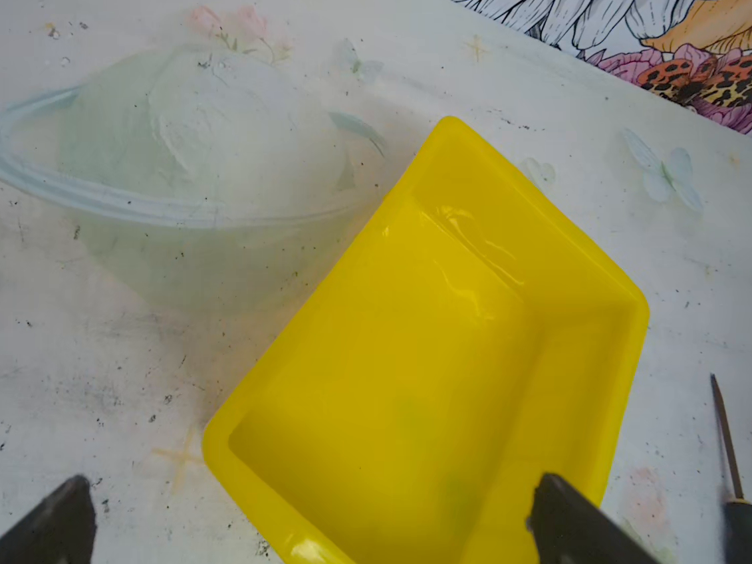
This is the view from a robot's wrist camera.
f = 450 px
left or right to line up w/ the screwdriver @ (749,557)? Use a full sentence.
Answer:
Relative to the gripper, the screwdriver @ (749,557) is on the right.
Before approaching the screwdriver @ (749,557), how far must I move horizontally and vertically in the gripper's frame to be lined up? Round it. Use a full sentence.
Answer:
The in-plane displacement from the gripper axis to the screwdriver @ (749,557) amounts to 12 in right and 9 in down.
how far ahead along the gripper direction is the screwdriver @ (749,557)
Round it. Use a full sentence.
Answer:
Moving straight along its axis, the tool tip reaches the level of the screwdriver @ (749,557) after 5 in.
